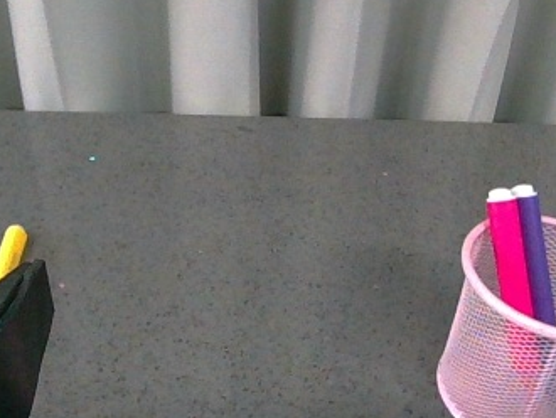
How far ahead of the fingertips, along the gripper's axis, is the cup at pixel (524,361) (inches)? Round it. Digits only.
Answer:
6
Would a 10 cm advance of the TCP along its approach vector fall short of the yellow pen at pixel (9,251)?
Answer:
yep
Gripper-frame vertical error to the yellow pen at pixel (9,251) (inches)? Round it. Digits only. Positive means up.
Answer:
-9
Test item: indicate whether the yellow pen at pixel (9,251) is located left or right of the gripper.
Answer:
left
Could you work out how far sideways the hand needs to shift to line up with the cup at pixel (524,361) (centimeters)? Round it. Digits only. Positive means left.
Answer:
-12
